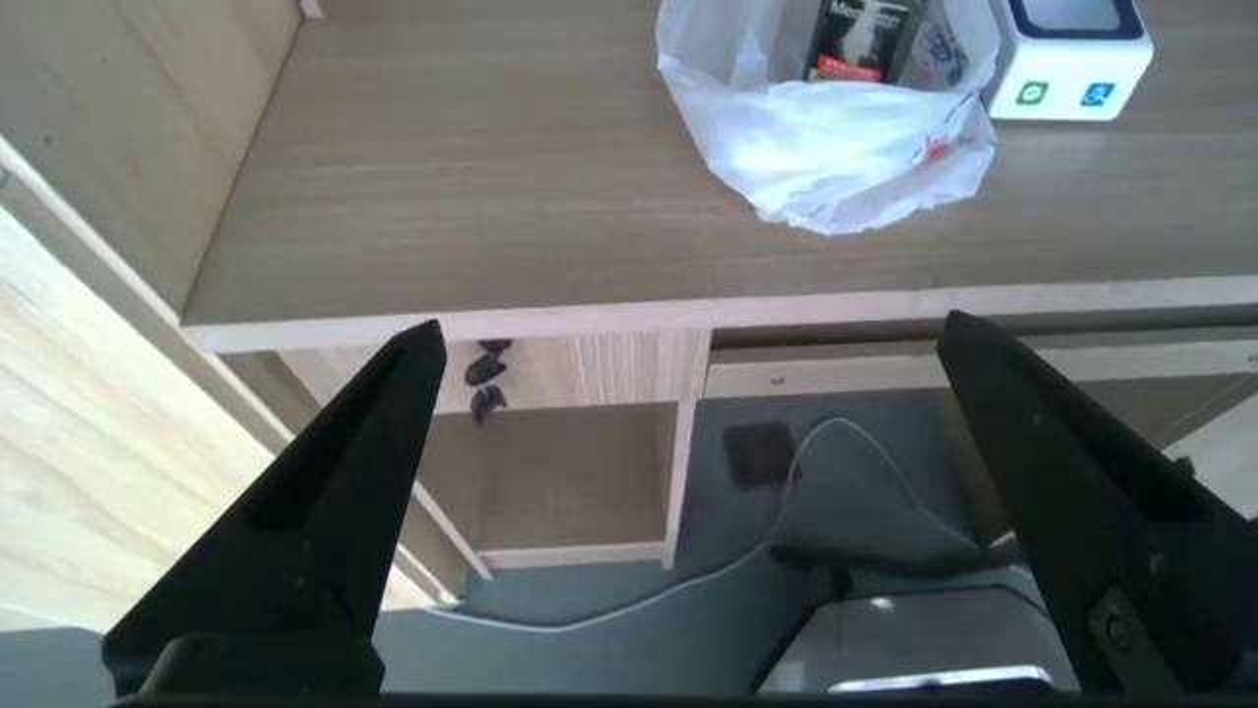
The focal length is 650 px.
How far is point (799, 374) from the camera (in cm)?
50.2
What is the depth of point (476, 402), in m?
0.436
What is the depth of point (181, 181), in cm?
38.8
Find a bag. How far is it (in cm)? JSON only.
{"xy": [846, 154], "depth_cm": 37.0}
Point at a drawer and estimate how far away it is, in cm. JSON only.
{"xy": [600, 370], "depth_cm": 47.0}
